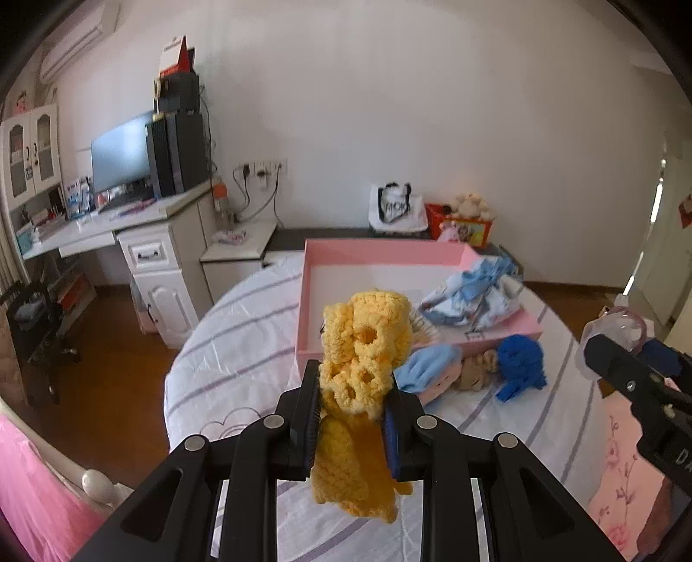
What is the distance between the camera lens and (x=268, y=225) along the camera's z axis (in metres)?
1.50

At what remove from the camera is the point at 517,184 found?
1.51 metres

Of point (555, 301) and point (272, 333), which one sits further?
point (555, 301)

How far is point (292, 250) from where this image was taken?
1312mm

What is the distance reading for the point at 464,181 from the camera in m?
1.51

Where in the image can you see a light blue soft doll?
(426,374)

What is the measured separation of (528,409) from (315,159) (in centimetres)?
156.7

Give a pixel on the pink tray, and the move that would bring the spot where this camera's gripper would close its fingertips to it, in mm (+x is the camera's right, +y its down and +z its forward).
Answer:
(389,255), offset (66, -120, 336)

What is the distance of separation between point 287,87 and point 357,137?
51.6 centimetres

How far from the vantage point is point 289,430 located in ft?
0.25

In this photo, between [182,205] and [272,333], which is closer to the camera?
[272,333]

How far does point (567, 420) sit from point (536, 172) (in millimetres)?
1971

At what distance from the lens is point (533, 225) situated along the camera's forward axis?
169.5cm

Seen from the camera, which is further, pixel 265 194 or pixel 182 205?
pixel 265 194

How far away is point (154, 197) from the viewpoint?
42.69 inches

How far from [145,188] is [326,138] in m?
1.15

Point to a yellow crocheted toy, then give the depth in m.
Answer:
(363, 368), 0.094 m

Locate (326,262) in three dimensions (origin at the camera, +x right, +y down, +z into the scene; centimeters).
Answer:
(-4.5, -7.2, 46.1)

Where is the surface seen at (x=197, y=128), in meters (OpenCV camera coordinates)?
(-0.850, -0.964, 1.068)

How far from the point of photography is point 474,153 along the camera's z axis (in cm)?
139.9
